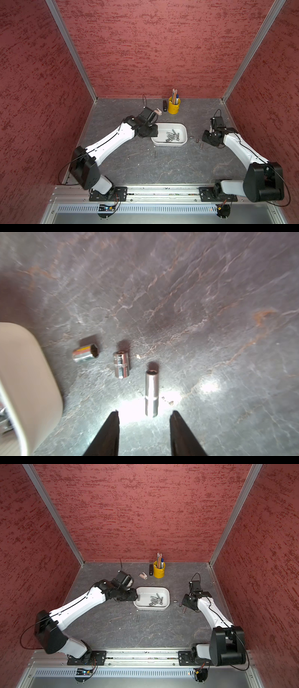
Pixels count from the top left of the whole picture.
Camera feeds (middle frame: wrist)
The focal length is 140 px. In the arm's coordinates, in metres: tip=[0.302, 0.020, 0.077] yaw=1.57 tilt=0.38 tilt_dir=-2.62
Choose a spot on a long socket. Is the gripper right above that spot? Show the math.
Long socket: pixel (151, 393)
Going straight down, the gripper lands at: (153, 384)
Gap right in the picture ≈ -0.002 m
Gap up in the picture ≈ -0.009 m
Picture right, in the arm's axes = (cos(yaw), sin(yaw)) = (cos(1.57), sin(1.57)) = (0.001, 1.000)
Picture up, in the arm's axes = (-sin(yaw), cos(yaw)) = (-1.000, 0.001)
Move = gap right × picture right + gap up × picture up = -0.002 × (0.001, 1.000) + (-0.009) × (-1.000, 0.001) = (0.009, -0.002) m
Goal = tip + move = (0.302, 0.020) + (0.009, -0.002) = (0.311, 0.018) m
Distance to move = √(0.009² + (-0.002)²) = 0.009 m
Lined up (within 0.02 m)? 0.009 < 0.02, so yes
